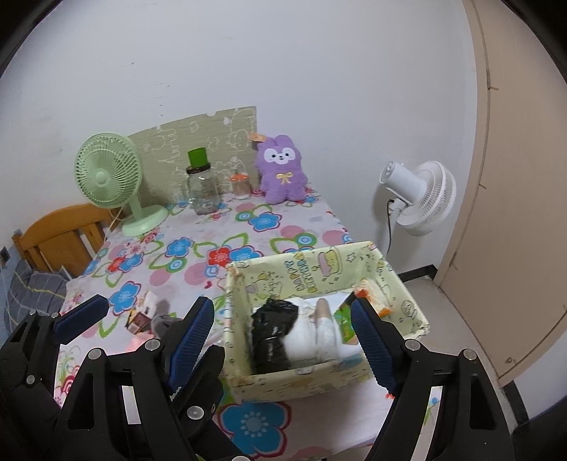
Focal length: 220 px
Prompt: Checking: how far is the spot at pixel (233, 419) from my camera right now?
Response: 18.9cm

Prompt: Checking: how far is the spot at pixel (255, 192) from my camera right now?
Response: 70.8cm

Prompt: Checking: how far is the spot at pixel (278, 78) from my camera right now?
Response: 53.9cm

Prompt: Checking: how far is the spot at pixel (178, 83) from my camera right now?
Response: 48.6cm

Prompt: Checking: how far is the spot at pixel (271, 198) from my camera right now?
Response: 60.9cm

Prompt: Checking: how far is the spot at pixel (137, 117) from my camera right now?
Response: 51.3cm

